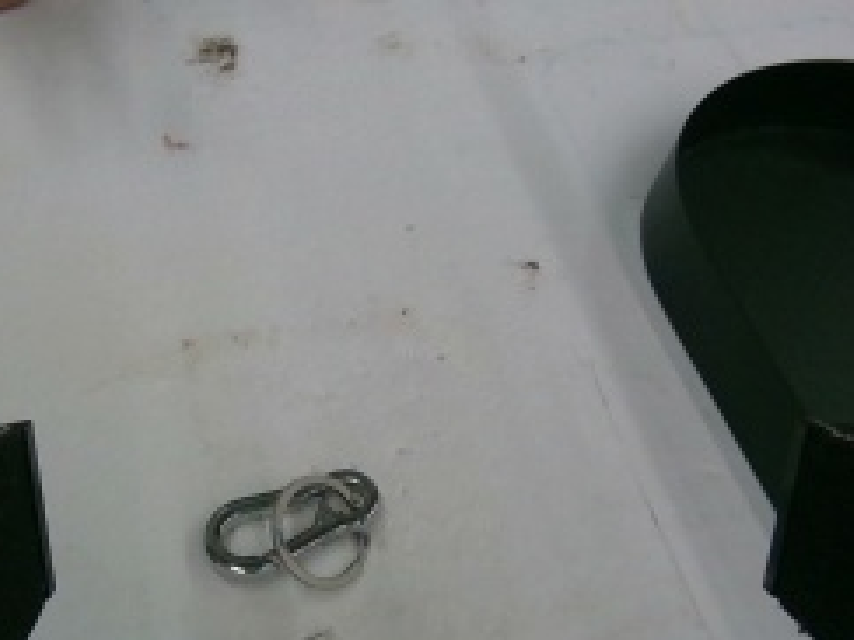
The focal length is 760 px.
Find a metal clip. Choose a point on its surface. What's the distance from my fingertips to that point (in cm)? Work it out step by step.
Where the fingertips would meet: pixel (384, 476), depth ≈ 11.2 cm
Metal clip: pixel (348, 498), depth ≈ 20.6 cm
Ahead = object depth - fingertip depth = 20.6 - 11.2 = 9.4 cm
Right of the fingertips ≈ -0.2 cm
Down from the fingertips ≈ 1.3 cm
Straight-line distance = sqrt(ahead^2 + right^2 + down^2) = sqrt(9.4^2 + (-0.2)^2 + 1.3^2) = 9.5 cm
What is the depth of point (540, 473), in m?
0.221
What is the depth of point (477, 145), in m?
0.288
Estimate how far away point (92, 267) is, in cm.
24.9
